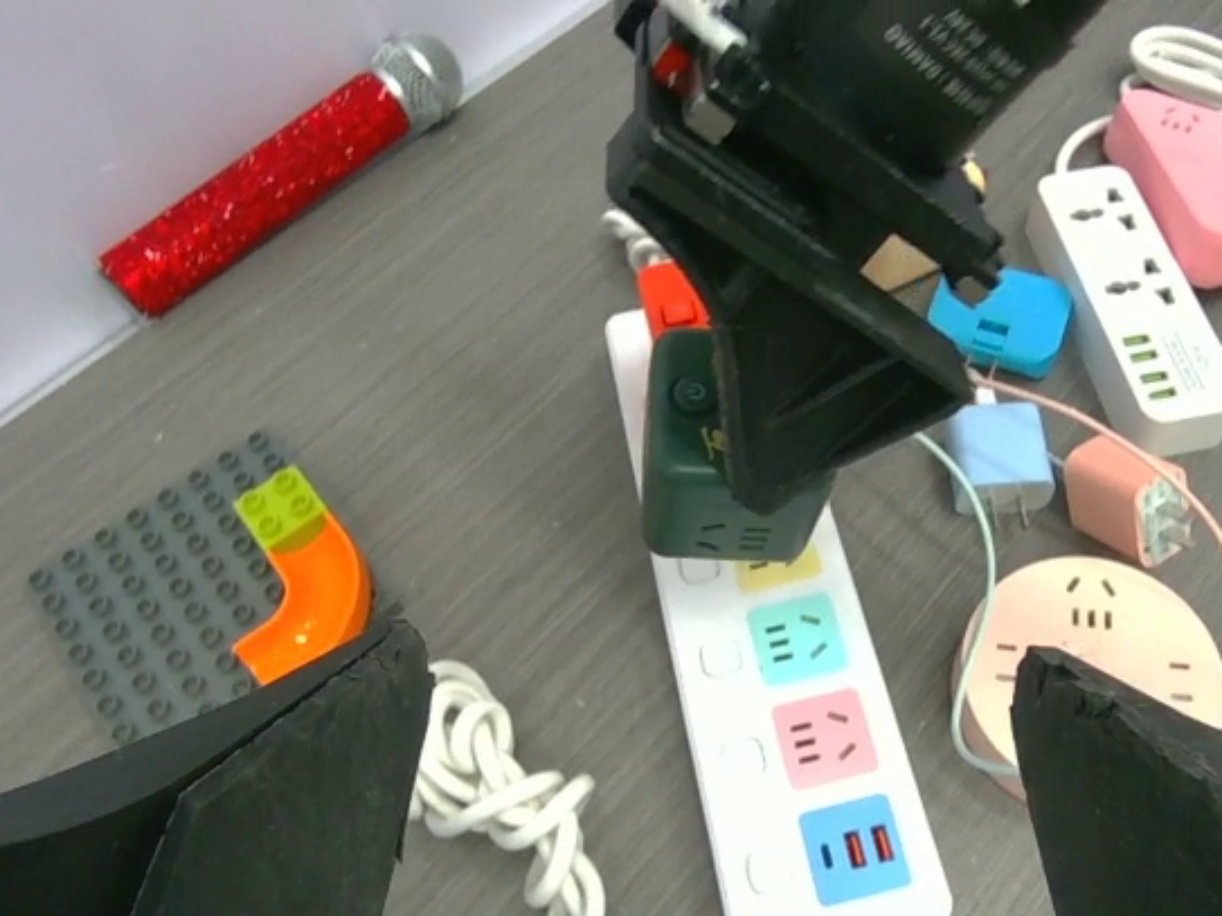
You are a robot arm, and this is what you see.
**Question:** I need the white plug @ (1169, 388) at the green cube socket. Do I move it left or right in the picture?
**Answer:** left

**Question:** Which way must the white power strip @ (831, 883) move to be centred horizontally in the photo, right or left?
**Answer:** left

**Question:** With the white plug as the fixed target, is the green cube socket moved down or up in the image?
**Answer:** up

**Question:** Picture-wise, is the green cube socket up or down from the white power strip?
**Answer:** up

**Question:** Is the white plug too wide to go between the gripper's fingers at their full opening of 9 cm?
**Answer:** no

